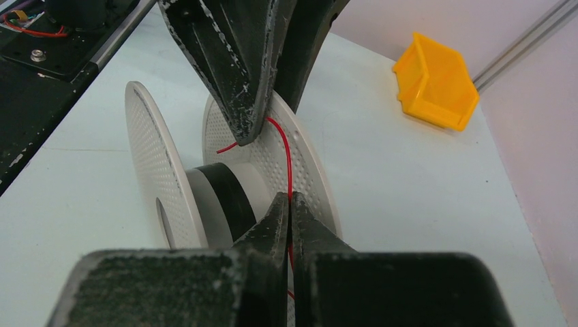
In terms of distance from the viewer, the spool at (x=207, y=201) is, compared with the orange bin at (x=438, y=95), closer.
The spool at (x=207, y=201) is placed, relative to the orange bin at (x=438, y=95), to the left in this shot.
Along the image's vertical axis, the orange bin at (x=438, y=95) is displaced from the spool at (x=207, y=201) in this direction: up.
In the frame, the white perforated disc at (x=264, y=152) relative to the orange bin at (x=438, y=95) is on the left.
